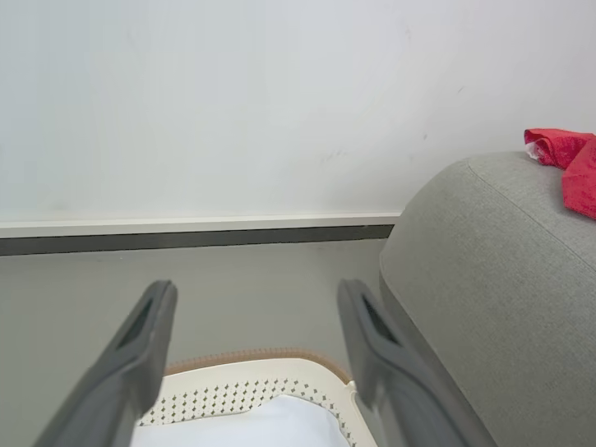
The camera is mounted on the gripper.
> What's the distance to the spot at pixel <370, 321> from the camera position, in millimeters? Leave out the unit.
91
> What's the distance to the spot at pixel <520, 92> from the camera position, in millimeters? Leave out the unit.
872
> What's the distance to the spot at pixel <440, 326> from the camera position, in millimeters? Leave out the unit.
576
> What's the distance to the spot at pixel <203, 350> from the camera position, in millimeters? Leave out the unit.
609
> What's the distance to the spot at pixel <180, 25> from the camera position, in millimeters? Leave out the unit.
565
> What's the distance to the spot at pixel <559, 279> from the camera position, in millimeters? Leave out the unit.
453
